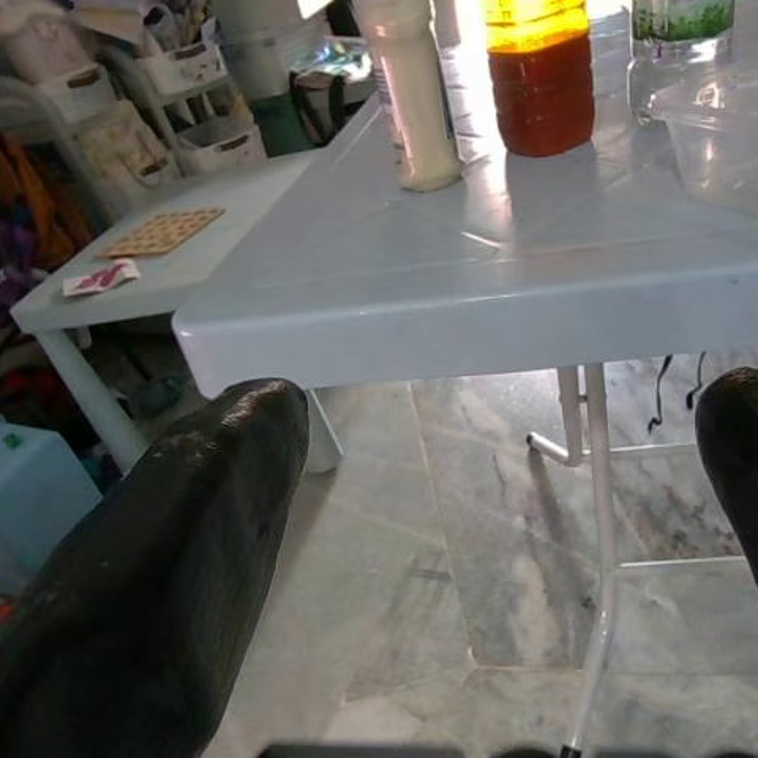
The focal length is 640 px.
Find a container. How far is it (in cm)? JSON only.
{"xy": [536, 38], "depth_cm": 38.6}
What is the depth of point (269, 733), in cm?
92.8
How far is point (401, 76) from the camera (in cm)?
37.4
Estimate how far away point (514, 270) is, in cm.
30.2
